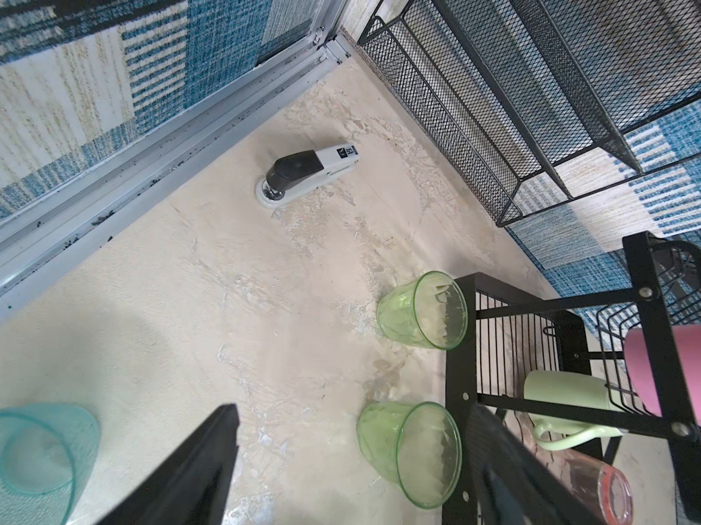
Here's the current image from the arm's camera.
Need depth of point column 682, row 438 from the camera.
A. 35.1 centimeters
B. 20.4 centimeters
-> B
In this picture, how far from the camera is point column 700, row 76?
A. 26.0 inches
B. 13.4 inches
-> B
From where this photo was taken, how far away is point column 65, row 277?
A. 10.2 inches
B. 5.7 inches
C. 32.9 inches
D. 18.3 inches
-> A
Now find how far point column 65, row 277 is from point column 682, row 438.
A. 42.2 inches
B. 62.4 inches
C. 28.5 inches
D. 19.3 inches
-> D
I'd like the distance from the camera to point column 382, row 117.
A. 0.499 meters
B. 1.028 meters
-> A
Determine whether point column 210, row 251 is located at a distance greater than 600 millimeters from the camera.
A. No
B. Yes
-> A
